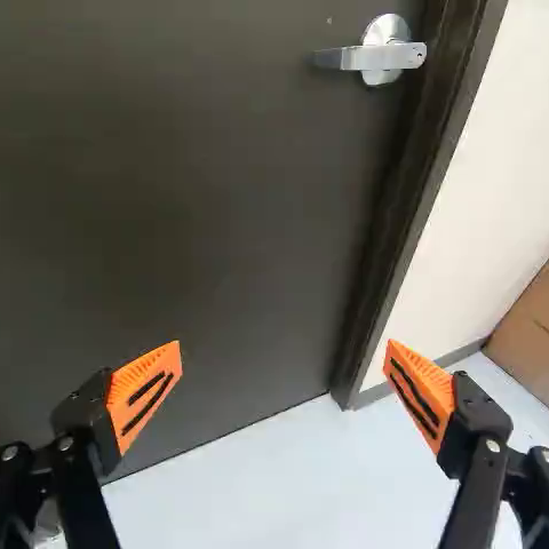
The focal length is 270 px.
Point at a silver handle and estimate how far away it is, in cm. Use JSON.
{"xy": [387, 52], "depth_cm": 32.7}
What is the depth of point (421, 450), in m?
0.882
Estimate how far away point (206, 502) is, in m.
0.765
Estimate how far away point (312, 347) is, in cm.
80.1
